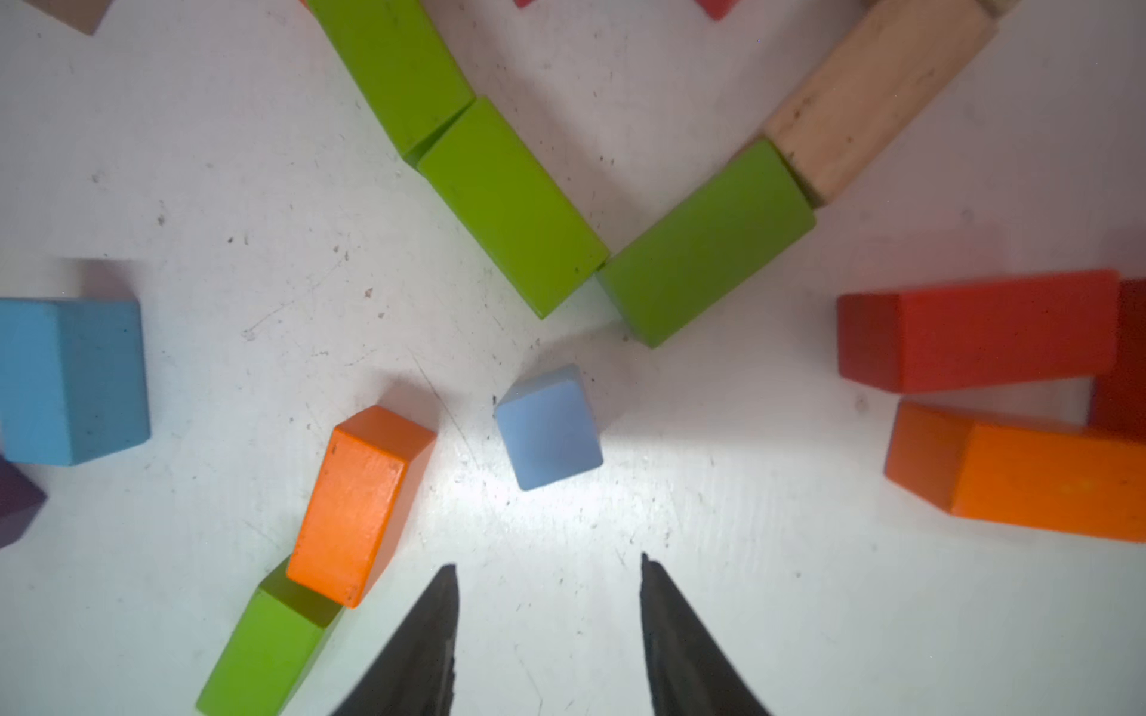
Judging by eye, the light blue cube at (x=547, y=426) is 13.5 centimeters from the camera.
Looking through the camera, the orange block at (x=379, y=448) is about 13.9 centimeters away.
A gripper closing on the orange block at (x=379, y=448) needs an opening of about 2.9 centimeters.
The range from the camera to the plain unpainted wood brick at (x=913, y=40) is 11.4 centimeters.
